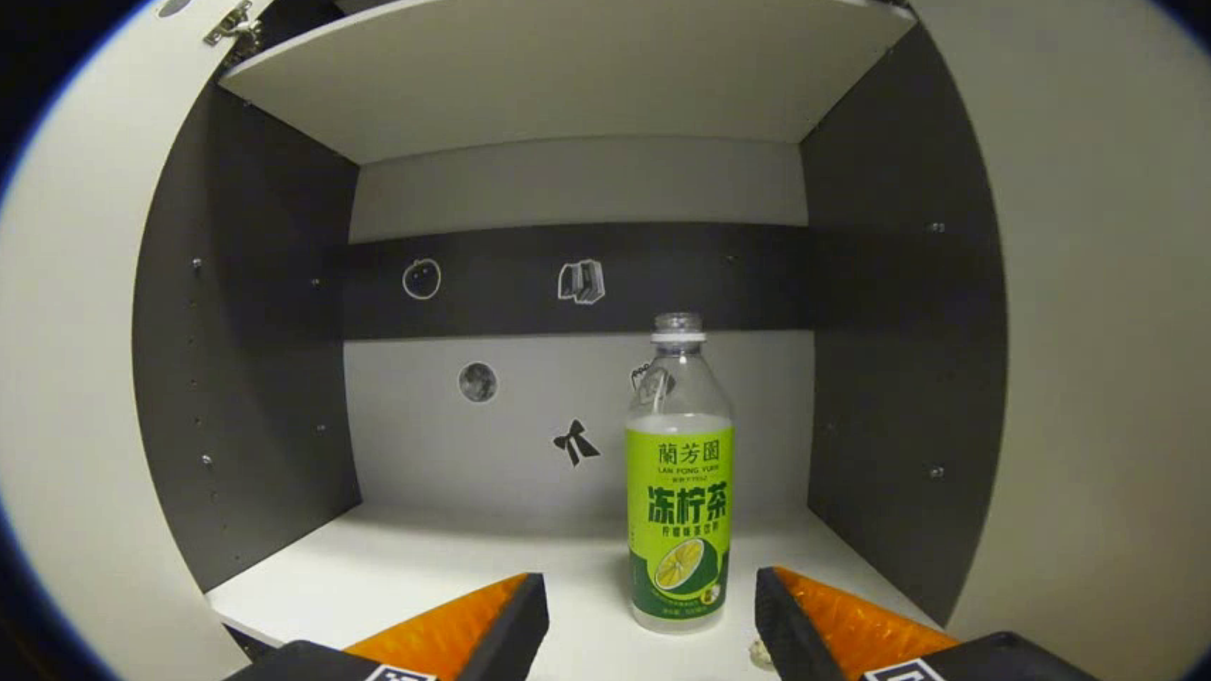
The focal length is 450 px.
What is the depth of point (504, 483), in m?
0.438
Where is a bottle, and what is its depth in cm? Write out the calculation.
Pixel: (679, 419)
Edge pixels: (628, 472), (731, 472)
Size in pixels = 731 - 628 = 103 px
Actual size: about 5.6 cm
Distance from the camera = focal length * actual size / size in pixels = 450 * 5.6 / 103 = 24.5 cm
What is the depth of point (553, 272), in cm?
42.3
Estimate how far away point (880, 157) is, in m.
0.274
